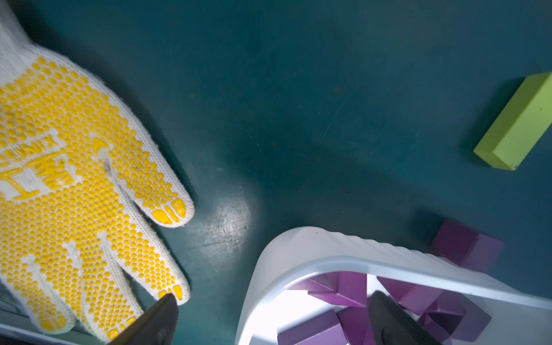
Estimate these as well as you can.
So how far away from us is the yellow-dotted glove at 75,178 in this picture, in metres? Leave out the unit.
0.126

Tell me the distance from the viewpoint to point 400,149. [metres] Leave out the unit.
0.152

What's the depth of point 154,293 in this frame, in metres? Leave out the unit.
0.156

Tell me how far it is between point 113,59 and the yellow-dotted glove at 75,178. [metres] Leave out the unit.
0.075

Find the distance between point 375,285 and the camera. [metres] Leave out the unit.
0.181

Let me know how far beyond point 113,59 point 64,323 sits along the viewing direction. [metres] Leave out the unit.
0.036

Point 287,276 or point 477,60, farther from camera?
point 477,60

